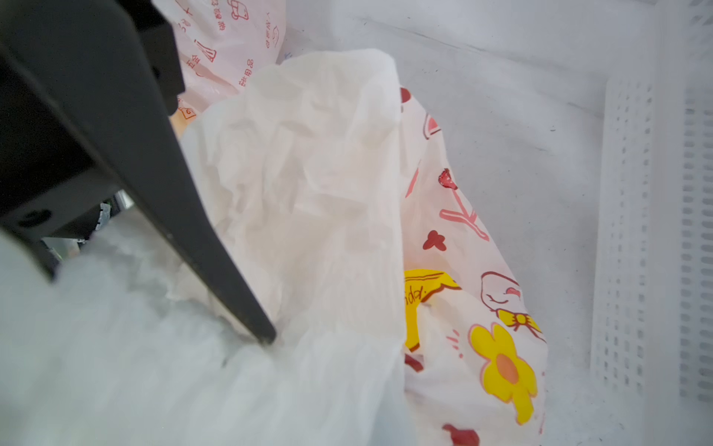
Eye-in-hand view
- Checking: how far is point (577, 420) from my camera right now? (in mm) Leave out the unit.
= 221
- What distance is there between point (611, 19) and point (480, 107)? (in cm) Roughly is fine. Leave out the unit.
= 16
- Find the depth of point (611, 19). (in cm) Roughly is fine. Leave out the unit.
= 26
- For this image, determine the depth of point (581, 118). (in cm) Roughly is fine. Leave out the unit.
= 25
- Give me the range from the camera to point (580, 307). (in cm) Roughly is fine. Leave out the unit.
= 23
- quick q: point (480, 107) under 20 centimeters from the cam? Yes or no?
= No.
